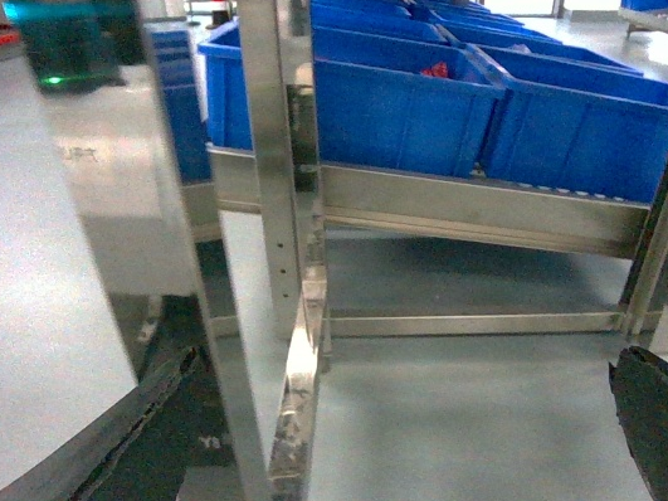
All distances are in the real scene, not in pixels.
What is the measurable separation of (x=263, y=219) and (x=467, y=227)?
34.7 centimetres

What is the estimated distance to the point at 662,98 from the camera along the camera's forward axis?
106.4 cm

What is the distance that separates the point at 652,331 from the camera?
0.82 metres

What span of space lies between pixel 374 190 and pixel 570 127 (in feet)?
1.12

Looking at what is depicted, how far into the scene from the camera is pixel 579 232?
0.86 meters

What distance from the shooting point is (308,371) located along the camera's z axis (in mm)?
631

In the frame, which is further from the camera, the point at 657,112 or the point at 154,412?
the point at 657,112

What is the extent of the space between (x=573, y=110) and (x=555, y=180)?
128mm

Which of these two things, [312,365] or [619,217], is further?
[619,217]

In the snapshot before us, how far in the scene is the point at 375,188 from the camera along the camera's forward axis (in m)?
0.83

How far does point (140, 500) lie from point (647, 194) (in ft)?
3.33

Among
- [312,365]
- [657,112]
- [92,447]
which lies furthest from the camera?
[657,112]

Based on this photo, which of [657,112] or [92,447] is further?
[657,112]

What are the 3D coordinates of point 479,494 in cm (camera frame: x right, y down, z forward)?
(19.9, 33.2, 67.6)

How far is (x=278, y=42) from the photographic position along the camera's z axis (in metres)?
0.65

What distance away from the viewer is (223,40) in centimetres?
84.0

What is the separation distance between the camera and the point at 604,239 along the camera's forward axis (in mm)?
872

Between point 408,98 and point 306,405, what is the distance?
19.21 inches

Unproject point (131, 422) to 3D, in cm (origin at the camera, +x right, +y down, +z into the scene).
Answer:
(-3.1, 2.7, 8.0)

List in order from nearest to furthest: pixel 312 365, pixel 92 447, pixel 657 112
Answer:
pixel 92 447 → pixel 312 365 → pixel 657 112

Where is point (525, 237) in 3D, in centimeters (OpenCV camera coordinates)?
(33.7, -2.3, 87.2)

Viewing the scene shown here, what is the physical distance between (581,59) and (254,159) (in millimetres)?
1134

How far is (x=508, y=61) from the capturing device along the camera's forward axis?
107.1cm
